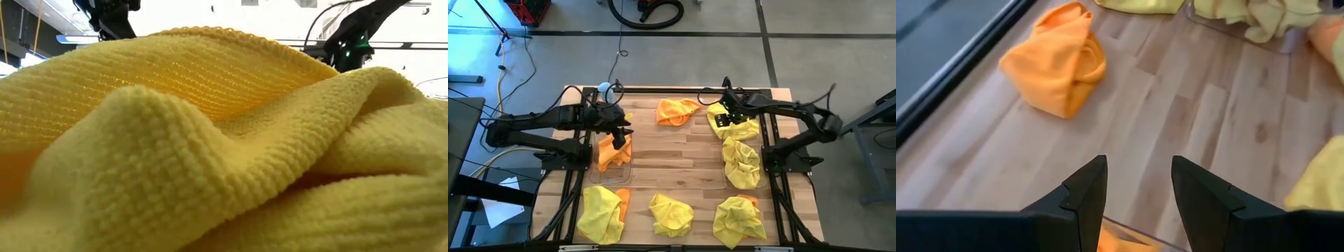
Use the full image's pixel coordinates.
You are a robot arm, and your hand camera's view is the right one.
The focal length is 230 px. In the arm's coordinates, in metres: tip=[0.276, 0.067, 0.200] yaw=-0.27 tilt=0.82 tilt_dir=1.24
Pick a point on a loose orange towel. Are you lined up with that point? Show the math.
Loose orange towel: at (1058, 64)
Going straight down, the gripper lands at: (1121, 215)
Gap right in the picture: about -0.094 m
Gap up in the picture: about 0.204 m
Picture right, in the arm's axes = (cos(yaw), sin(yaw)) = (cos(-0.27), sin(-0.27)) = (0.964, -0.267)
Picture up, in the arm's axes = (-sin(yaw), cos(yaw)) = (0.267, 0.964)
Move = gap right * picture right + gap up * picture up = -0.094 * (0.964, -0.267) + 0.204 * (0.267, 0.964) = (-0.036, 0.222) m
New position = tip + move = (0.276, 0.067) + (-0.036, 0.222) = (0.240, 0.289) m
Length of the move = sqrt((-0.036)^2 + 0.222^2) = 0.225 m
Lined up (within 0.02 m)? 0.225 >= 0.02, so no
